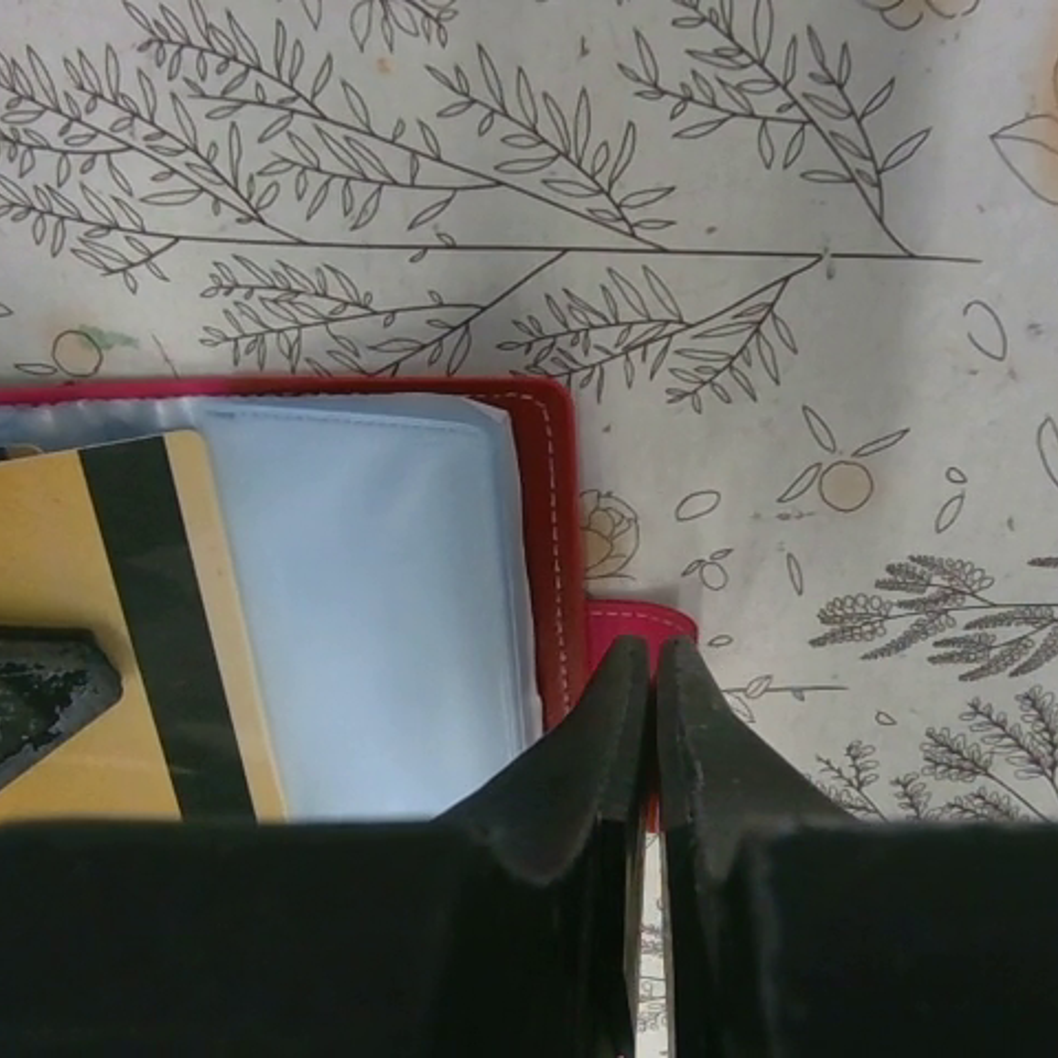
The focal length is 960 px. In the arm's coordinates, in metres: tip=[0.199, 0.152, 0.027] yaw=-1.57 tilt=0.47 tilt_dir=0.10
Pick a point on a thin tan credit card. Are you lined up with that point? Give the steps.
Thin tan credit card: pixel (69, 538)
Going straight down, the gripper lands at: (663, 584)
Offset right in the picture ≈ -0.095 m
Offset up in the picture ≈ 0.015 m
Picture right, in the arm's axes = (cos(yaw), sin(yaw)) = (cos(-1.57), sin(-1.57)) = (0.001, -1.000)
Picture up, in the arm's axes = (-sin(yaw), cos(yaw)) = (1.000, 0.001)
Move = offset right × picture right + offset up × picture up = -0.095 × (0.001, -1.000) + 0.015 × (1.000, 0.001) = (0.015, 0.095) m
New position = tip + move = (0.199, 0.152) + (0.015, 0.095) = (0.214, 0.247) m
Length of the move = √(0.015² + 0.095²) = 0.096 m
Lined up (within 0.02 m)? 0.096 ≥ 0.02, so no
